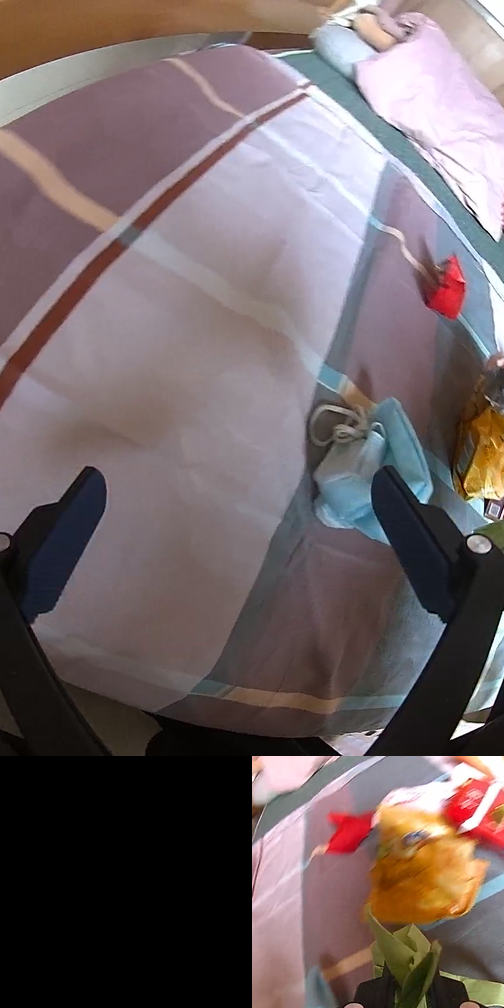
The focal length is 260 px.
[request] Which sits closer to the camera, the yellow snack bag seen at (425, 879) or the crumpled green wrapper seen at (410, 959), in this frame?
[reply] crumpled green wrapper
[request] Tell me the distance from the viewpoint to the red box seen at (502, 822). I need it in millimeters.
[reply] 200
[request] Depth of the red scrap seen at (347, 832) from the viewer, in millimeters?
[reply] 340
[request] Estimate the real-world distance between pixel (477, 905) and the bed seen at (283, 893). I need it in millimeters.
[reply] 315
[request] How much deeper does the bed seen at (283, 893) sit in the image than pixel (477, 905), in millimeters?
[reply] 194
[request] What is the distance between the camera and pixel (325, 869), in millimeters?
[reply] 373
[request] Pixel (341, 879) is how far from the camera, in millimeters?
[reply] 339
